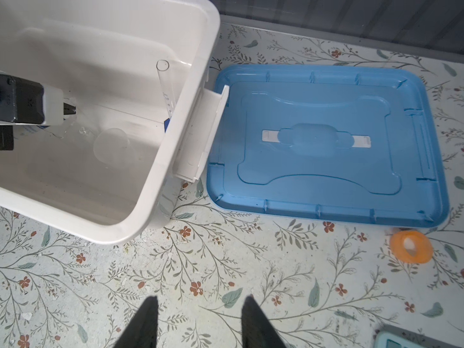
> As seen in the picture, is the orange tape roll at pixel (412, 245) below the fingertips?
No.
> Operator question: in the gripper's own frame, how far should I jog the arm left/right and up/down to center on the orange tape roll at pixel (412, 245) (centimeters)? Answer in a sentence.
The alignment correction needed for the orange tape roll at pixel (412, 245) in gripper coordinates is 29.0 cm right and 11.0 cm down.
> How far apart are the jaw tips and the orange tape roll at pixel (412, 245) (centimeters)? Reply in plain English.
Straight-line range from the fingertips to the orange tape roll at pixel (412, 245): 34.9 cm.
